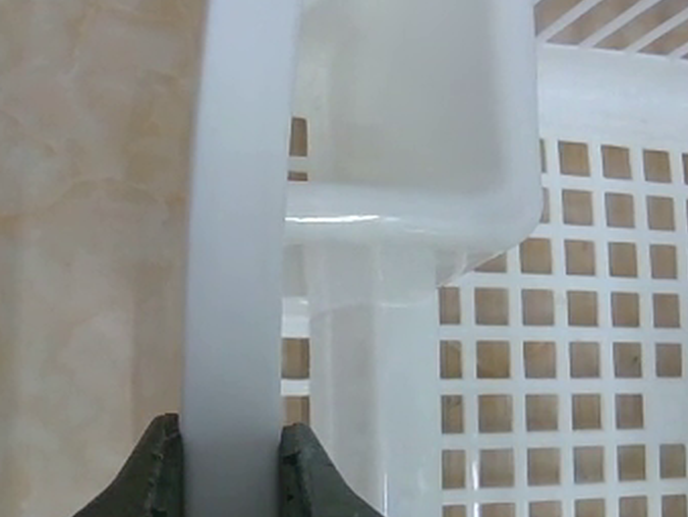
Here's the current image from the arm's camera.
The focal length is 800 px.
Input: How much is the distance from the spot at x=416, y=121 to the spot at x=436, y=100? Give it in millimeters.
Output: Approx. 8 mm
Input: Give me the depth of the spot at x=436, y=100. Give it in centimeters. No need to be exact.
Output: Approx. 22 cm
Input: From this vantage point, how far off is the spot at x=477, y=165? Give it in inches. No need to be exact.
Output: Approx. 8 in
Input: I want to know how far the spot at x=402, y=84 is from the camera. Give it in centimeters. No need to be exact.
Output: Approx. 23 cm
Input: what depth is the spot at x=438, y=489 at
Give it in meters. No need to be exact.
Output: Approx. 0.28 m
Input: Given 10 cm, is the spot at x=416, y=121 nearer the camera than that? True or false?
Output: False
